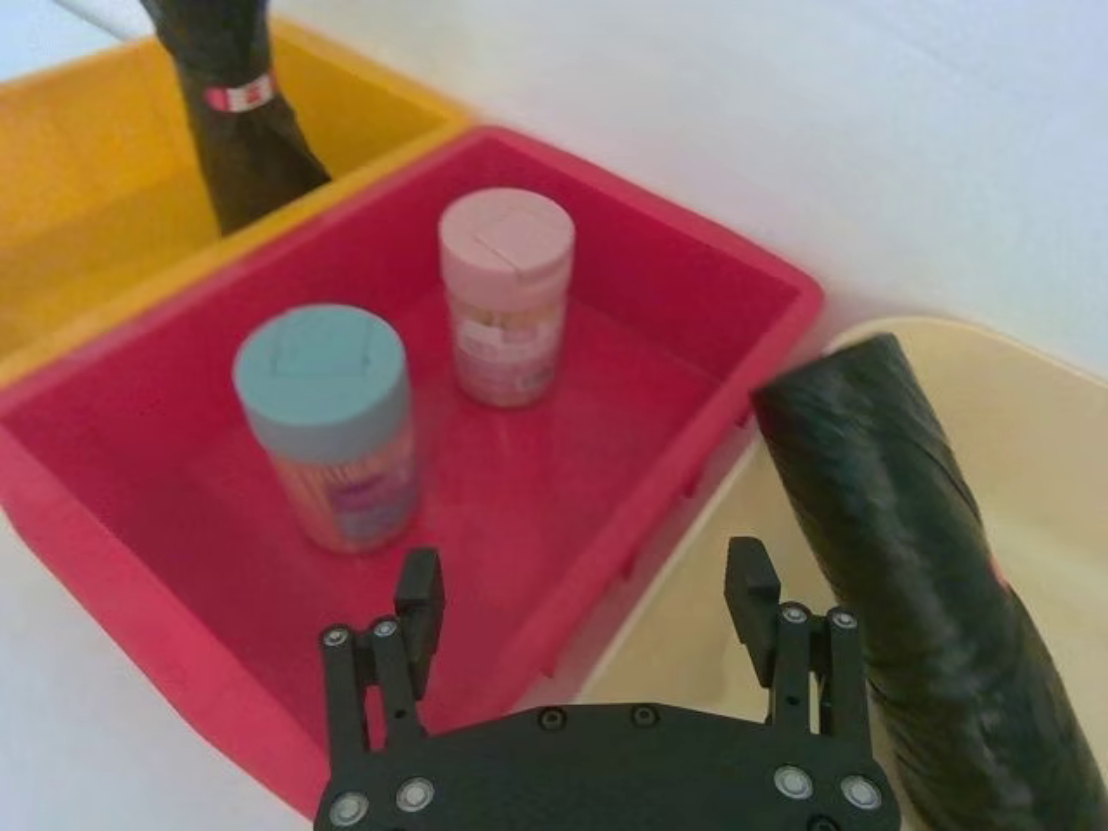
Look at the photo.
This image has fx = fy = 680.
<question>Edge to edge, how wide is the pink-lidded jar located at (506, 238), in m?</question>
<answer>I'd put it at 0.044m.</answer>
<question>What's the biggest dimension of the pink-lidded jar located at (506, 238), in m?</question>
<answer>I'd guess 0.088m.</answer>
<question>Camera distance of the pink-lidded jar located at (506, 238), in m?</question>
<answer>It's about 0.245m away.</answer>
